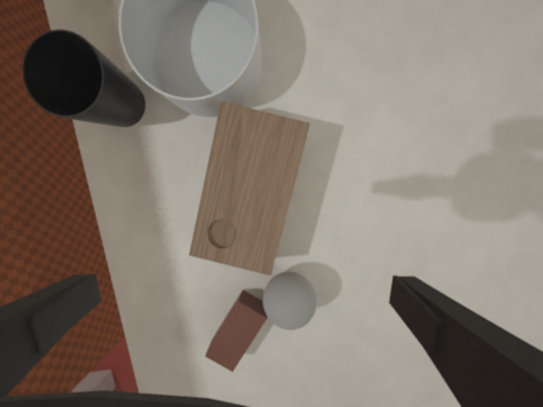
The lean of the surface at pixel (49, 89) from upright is 6°.
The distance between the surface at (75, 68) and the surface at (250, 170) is 22 centimeters.
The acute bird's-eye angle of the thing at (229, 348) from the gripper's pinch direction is 59°.
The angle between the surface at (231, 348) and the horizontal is 0°.
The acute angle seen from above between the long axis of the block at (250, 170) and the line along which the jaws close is 76°.
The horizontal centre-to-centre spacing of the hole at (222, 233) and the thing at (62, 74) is 21 centimeters.
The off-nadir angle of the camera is 6°.
